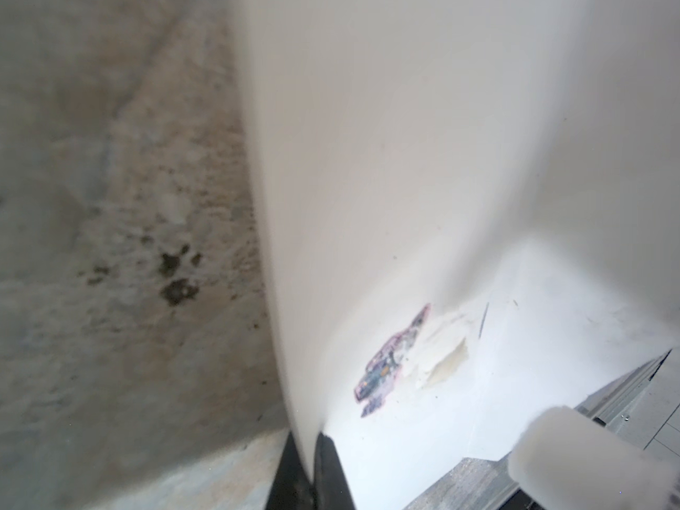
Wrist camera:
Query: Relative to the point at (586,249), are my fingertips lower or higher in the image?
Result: lower
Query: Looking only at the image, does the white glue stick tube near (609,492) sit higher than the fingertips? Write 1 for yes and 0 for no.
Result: 0
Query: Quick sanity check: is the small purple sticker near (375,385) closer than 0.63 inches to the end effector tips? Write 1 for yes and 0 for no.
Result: 0
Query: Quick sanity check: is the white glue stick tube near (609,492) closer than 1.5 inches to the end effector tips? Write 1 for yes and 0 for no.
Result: 0
